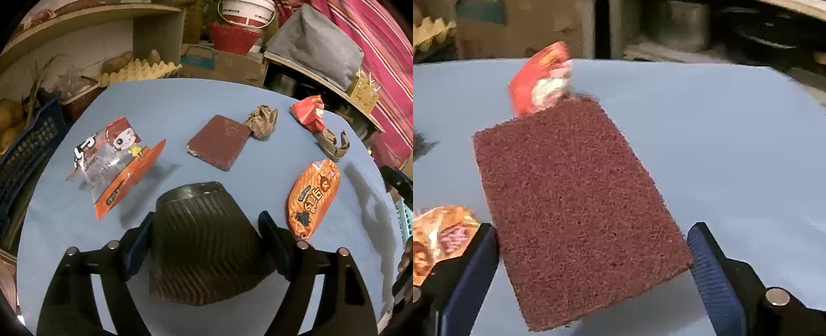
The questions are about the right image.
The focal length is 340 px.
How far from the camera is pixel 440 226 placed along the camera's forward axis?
0.614 ft

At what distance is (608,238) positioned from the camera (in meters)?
0.11

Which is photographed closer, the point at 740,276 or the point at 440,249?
the point at 740,276

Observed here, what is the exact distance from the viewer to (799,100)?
13.63 inches

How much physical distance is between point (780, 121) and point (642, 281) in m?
0.27

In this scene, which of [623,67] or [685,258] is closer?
[685,258]

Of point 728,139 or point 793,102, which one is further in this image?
point 793,102

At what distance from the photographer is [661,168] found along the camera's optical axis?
0.26 m

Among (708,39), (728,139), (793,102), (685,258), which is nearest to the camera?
(685,258)

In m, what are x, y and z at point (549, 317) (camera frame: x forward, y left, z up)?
(0.098, 0.021, -0.047)

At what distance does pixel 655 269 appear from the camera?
0.10 meters

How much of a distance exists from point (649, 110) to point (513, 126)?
0.635 ft

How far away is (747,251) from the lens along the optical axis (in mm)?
203

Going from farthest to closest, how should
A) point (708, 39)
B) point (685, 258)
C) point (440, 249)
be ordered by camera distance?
point (708, 39) > point (440, 249) > point (685, 258)

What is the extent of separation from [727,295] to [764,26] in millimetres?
711

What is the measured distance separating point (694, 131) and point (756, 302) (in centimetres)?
22.8

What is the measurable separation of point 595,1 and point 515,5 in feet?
0.53

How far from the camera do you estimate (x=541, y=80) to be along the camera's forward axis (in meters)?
0.26

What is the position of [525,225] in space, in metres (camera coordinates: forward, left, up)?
(0.111, 0.032, -0.020)

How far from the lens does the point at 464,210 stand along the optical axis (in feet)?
0.64

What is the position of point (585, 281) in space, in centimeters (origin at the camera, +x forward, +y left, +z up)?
(10.2, 1.0, -3.6)

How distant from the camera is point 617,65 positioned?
0.37 m

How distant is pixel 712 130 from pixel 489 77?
0.24 meters
